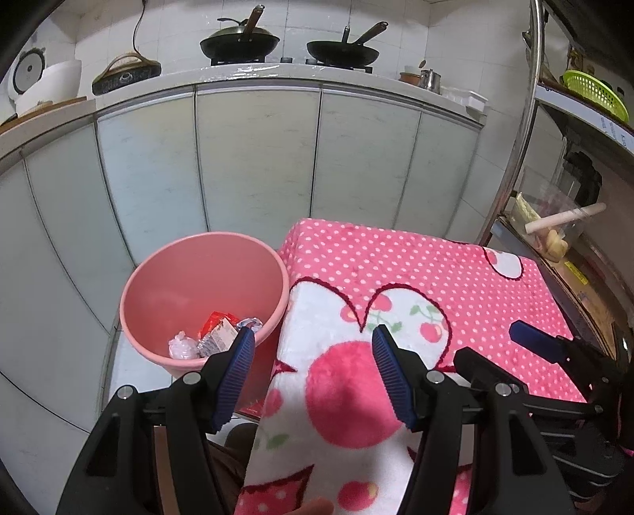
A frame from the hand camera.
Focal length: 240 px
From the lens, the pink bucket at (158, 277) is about 0.315 m away.
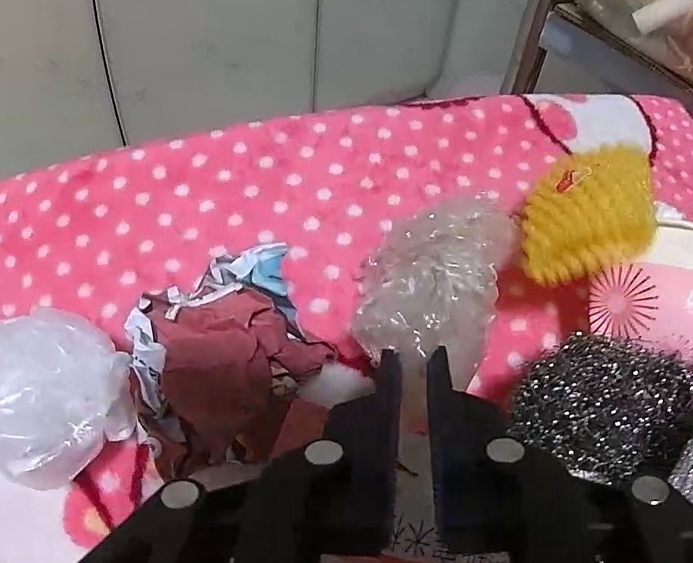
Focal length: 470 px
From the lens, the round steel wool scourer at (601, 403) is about 0.111 m away.
